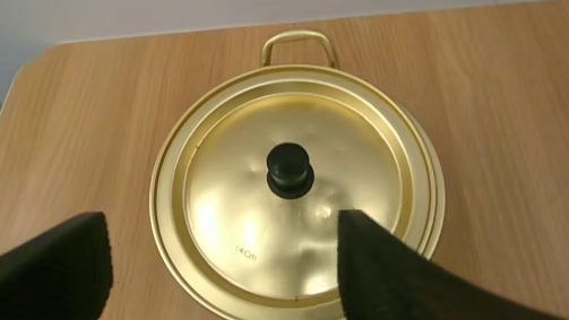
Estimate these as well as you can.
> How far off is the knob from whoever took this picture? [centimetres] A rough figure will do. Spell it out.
twenty-four centimetres
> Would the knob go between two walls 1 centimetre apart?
no
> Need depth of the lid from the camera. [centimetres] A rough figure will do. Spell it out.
twenty-five centimetres
